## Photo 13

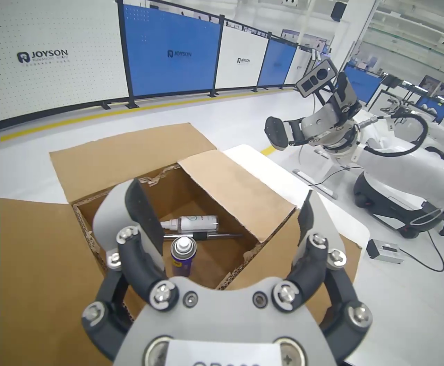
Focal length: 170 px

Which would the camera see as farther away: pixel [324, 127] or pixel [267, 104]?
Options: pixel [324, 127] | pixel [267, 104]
pixel [267, 104]
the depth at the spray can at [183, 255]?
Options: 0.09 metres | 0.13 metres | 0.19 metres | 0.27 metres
0.27 metres
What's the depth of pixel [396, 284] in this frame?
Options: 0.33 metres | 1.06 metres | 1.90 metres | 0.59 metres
1.06 metres
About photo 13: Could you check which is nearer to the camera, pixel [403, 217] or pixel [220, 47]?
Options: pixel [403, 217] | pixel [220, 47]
pixel [403, 217]
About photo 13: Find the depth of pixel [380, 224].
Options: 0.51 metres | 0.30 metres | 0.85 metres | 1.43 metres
1.43 metres
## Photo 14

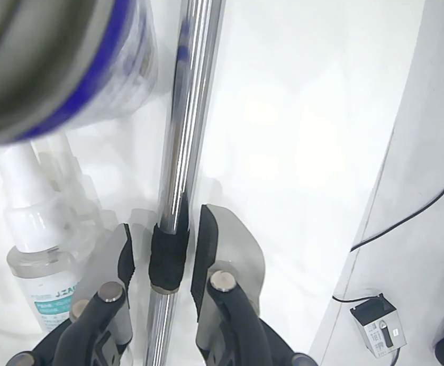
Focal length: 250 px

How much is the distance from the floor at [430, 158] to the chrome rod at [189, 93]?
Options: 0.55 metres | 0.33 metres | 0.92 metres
0.92 metres
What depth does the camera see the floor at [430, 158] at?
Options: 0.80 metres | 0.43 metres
0.80 metres
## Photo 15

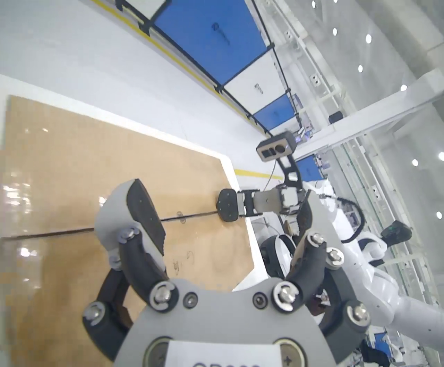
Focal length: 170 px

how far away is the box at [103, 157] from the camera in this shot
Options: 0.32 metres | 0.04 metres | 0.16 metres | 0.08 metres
0.16 metres
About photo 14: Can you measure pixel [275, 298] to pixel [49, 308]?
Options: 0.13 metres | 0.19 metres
0.13 metres
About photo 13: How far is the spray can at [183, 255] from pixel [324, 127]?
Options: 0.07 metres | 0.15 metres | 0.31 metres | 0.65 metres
0.31 metres
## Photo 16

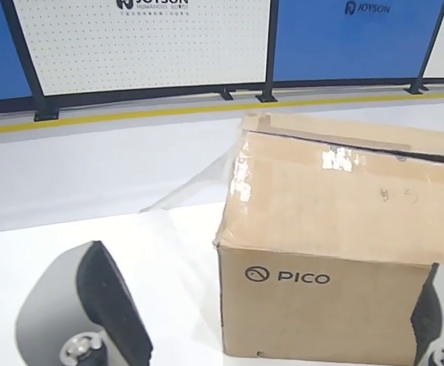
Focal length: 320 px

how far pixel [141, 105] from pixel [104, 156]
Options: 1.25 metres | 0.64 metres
0.64 metres
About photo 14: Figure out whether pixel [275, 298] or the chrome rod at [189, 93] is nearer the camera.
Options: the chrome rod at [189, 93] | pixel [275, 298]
the chrome rod at [189, 93]
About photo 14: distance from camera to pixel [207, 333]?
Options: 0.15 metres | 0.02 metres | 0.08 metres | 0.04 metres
0.08 metres
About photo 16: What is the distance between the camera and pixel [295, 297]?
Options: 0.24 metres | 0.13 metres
0.24 metres
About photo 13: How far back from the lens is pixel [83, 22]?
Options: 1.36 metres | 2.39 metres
1.36 metres
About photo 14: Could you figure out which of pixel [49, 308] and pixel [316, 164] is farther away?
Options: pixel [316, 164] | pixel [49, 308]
pixel [316, 164]
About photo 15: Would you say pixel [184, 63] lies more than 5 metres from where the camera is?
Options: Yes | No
No
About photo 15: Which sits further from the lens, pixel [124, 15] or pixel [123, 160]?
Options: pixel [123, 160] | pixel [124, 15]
pixel [124, 15]
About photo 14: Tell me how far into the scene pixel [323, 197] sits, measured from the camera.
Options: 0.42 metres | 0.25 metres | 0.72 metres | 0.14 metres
0.14 metres
